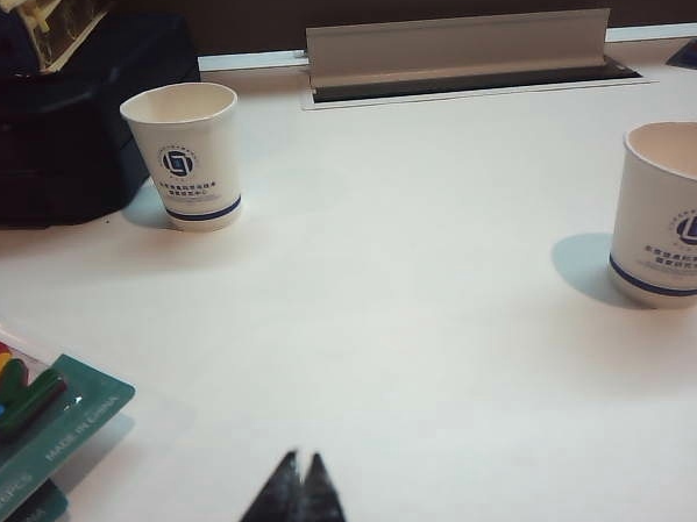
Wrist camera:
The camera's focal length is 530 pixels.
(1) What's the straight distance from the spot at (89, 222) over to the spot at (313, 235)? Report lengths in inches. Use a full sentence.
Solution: Measured in 3D, the distance from the spot at (89, 222) to the spot at (313, 235) is 6.7 inches.
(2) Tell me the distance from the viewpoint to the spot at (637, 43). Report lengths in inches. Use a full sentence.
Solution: Looking through the camera, the spot at (637, 43) is about 27.5 inches away.
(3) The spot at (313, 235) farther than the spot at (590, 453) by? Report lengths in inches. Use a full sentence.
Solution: Relative to the spot at (590, 453), the spot at (313, 235) is further back by 5.7 inches.
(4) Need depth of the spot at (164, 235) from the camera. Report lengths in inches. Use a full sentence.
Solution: The spot at (164, 235) sits 14.9 inches from the camera.
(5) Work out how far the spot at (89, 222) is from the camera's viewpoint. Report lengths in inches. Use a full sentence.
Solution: From where the picture was taken, the spot at (89, 222) is about 15.6 inches away.
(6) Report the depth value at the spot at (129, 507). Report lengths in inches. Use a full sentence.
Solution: Relative to the camera, the spot at (129, 507) sits at a depth of 8.6 inches.
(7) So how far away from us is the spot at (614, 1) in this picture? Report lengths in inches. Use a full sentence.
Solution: The spot at (614, 1) lies at roughly 26.3 inches from the camera.
